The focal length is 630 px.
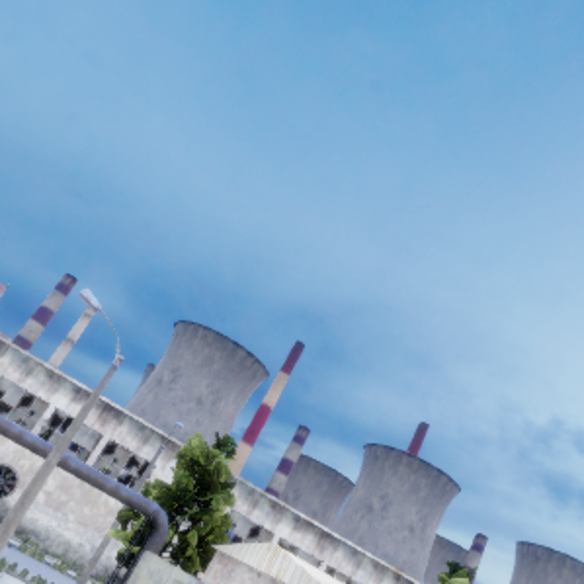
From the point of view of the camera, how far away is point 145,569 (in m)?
19.2

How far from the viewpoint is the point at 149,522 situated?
25.5m

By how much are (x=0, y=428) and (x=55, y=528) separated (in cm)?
2013

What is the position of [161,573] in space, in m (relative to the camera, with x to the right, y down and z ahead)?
(-4.03, 8.70, 19.12)

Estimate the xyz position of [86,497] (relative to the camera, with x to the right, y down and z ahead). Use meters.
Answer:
(-13.46, 13.54, 40.84)

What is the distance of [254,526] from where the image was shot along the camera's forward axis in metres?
57.6

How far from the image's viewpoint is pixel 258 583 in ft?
55.8

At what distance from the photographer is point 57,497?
132 feet

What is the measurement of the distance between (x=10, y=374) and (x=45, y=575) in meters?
14.2

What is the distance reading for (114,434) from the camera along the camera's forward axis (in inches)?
1671

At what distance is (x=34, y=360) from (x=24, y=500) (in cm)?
2411

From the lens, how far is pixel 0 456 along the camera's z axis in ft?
131

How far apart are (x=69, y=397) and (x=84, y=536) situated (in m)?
9.03

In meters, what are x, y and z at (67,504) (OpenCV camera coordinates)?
(-14.56, 13.88, 40.34)

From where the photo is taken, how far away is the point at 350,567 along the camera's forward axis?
4521 centimetres

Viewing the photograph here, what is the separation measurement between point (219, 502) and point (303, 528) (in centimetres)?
2027

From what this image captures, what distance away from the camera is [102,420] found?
4242cm
